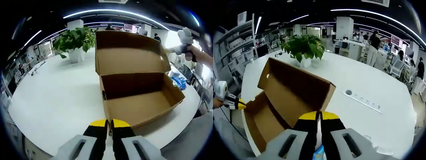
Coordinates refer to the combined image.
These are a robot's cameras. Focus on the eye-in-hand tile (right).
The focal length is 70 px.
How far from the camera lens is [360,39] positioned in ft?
12.467

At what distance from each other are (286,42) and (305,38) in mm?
195

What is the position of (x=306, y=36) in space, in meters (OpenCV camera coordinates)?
(-0.093, -0.325, 0.474)

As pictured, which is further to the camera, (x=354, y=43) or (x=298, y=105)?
(x=354, y=43)

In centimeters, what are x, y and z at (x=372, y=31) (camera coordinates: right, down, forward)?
(428.5, -388.5, 381.3)

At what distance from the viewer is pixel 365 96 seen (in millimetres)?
363

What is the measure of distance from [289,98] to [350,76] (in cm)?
47.1

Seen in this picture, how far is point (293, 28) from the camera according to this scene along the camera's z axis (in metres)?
5.337

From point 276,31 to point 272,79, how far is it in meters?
7.092

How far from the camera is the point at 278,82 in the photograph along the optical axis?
0.752ft

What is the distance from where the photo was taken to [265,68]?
0.822 ft

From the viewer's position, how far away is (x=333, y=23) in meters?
4.707

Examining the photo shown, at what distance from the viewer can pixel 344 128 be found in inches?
2.51

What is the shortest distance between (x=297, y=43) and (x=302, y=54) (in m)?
0.094

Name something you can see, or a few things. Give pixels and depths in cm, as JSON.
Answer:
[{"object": "lid", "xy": [294, 91], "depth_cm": 19.1}, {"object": "plant", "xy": [304, 47], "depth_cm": 50.2}, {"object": "socket strip", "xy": [364, 100], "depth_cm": 34.2}]

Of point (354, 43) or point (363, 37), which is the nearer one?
point (354, 43)

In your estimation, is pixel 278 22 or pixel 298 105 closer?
pixel 298 105

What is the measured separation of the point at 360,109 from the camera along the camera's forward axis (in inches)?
11.96
